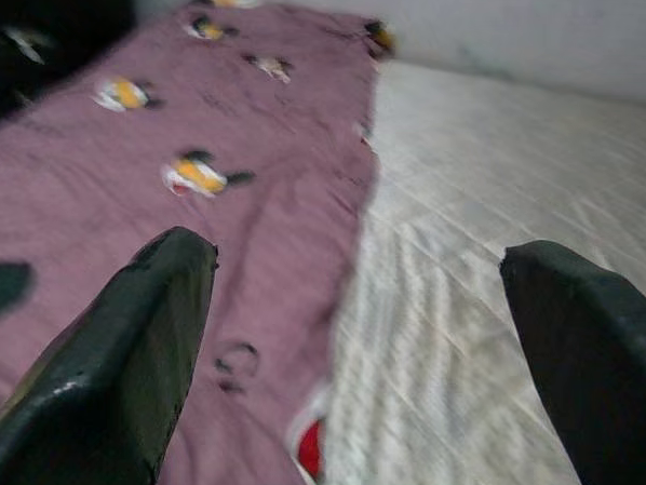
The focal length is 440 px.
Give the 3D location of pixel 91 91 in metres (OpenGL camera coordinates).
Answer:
(-0.449, 0.293, -0.855)

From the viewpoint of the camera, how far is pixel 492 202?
754 mm

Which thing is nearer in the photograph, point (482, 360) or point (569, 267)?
point (569, 267)

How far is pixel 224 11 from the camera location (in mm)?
1167

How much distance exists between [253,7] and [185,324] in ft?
4.27

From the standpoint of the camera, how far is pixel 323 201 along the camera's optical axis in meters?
0.66

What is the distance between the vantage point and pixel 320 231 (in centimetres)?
60.7

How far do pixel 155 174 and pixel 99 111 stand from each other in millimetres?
239

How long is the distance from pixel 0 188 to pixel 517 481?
71.9 cm

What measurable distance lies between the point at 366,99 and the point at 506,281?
937mm

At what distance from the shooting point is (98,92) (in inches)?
33.56

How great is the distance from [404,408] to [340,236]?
0.25m

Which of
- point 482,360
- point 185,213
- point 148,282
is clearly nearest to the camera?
point 148,282

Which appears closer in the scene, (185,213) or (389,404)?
(389,404)

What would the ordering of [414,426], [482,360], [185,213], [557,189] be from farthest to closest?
1. [557,189]
2. [185,213]
3. [482,360]
4. [414,426]

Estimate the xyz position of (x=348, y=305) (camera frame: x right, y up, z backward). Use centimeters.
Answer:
(3.1, -7.7, -54.3)

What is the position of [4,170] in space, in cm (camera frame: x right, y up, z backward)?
(-46.2, 10.5, -64.5)

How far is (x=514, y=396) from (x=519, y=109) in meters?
0.85

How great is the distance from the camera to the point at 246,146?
758 mm

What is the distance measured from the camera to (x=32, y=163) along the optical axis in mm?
665

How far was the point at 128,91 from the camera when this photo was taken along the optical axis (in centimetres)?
86.4

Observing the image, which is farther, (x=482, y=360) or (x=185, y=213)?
(x=185, y=213)

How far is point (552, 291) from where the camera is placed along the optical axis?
8.1 centimetres
